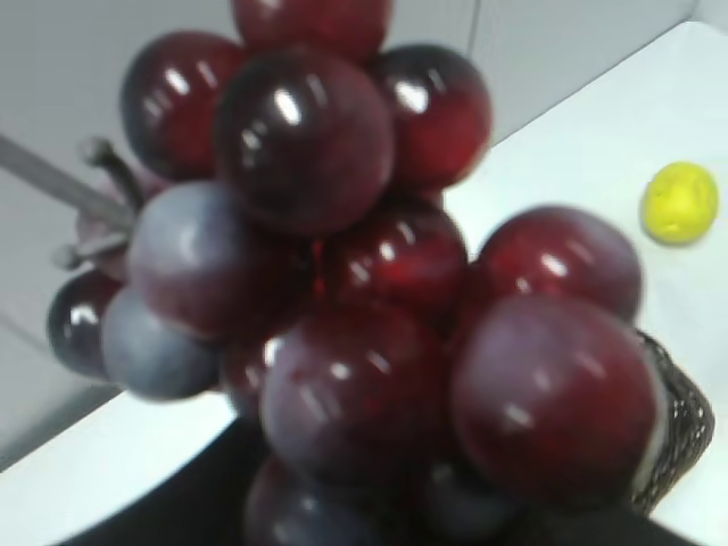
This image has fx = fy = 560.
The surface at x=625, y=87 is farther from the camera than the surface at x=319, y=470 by 59.6 cm.
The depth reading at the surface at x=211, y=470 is 7.9 cm.
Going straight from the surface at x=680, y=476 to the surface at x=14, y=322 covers 54.4 cm.
